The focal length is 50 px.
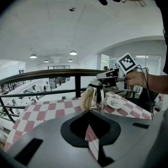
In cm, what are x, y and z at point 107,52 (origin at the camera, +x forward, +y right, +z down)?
(300.0, 162.9, -229.9)

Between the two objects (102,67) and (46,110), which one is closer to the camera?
(46,110)

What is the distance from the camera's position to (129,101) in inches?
15.37

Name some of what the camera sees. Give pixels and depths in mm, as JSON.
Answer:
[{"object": "tea bag", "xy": [114, 102], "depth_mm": 385}, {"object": "lid", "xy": [95, 82], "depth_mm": 275}, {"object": "white plate", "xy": [119, 106], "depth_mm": 340}]

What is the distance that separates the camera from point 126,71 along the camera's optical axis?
0.151 meters

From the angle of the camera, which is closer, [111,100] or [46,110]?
[46,110]

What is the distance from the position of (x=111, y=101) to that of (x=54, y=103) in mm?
521

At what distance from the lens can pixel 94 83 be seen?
0.899 feet

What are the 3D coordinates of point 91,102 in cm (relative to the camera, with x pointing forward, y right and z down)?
(26.3, 4.0, 10.2)

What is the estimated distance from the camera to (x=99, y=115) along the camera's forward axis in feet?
0.256

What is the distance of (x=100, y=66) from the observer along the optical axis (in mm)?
3618

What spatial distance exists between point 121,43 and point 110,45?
1.564ft

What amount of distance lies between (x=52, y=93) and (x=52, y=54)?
626.6 centimetres

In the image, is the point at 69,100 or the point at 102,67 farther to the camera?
the point at 102,67

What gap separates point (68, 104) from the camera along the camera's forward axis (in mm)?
392

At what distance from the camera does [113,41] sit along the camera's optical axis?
142.9cm

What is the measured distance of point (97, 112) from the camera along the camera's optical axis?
0.300 ft

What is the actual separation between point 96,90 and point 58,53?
20.378 feet
